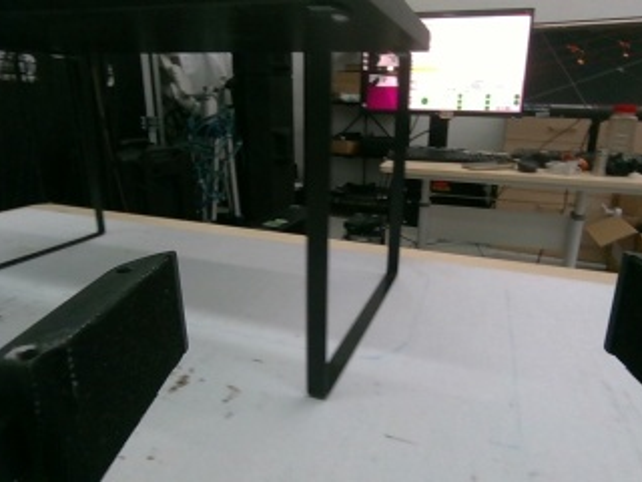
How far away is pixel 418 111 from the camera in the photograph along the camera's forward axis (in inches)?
64.31

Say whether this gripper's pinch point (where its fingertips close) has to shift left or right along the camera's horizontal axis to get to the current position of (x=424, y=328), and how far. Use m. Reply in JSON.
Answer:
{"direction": "right", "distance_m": 0.061}

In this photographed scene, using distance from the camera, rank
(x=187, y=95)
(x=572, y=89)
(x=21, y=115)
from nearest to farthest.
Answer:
(x=572, y=89), (x=21, y=115), (x=187, y=95)

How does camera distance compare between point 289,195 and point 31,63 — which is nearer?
point 31,63

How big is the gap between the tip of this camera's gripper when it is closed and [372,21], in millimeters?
180

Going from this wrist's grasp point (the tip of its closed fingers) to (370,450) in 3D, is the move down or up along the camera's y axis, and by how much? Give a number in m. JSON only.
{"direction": "down", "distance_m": 0.095}

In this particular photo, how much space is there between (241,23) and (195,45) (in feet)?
0.442

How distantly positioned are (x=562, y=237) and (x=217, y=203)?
1.774 m

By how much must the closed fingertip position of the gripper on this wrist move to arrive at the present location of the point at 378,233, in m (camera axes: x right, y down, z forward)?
(0.217, -0.037, 1.645)

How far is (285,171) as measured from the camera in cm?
268.9

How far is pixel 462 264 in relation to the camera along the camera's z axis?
0.455m

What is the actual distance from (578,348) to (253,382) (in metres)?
0.226

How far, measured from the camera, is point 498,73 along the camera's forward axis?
148.2 cm

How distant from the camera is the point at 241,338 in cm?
31.4

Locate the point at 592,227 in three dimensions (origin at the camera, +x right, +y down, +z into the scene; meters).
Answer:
(1.338, -0.064, 2.037)

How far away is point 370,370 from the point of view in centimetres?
27.4

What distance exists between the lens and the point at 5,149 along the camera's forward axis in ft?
6.012

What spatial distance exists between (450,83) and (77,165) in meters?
1.703

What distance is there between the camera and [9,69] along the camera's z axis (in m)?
1.808

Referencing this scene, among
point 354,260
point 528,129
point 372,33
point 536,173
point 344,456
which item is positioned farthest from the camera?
point 528,129

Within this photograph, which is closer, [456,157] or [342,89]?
[456,157]

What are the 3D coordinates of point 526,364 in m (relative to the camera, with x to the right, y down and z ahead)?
(0.136, 0.082, 0.277)

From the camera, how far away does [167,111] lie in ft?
8.827

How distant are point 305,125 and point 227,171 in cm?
241.5

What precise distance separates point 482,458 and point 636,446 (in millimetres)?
83

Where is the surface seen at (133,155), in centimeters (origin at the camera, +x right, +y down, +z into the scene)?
(-81.5, -37.3, 196.4)

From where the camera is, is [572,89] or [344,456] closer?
[344,456]
